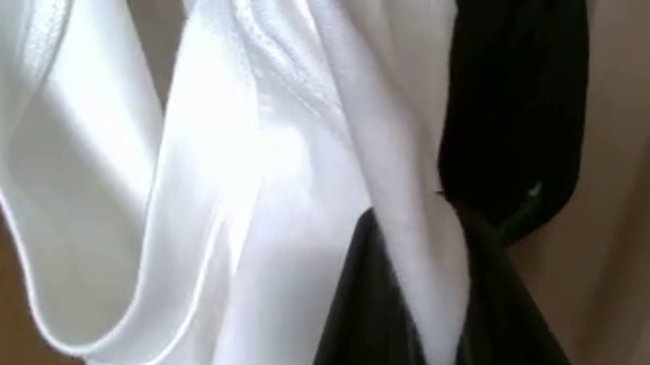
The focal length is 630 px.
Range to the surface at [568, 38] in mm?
roughly 557 mm

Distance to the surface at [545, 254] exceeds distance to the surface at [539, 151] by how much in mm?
roughly 458 mm

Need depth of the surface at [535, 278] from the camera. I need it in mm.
roughly 1158 mm

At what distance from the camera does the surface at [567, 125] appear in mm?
roughly 626 mm

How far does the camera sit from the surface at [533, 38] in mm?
roughly 560 mm

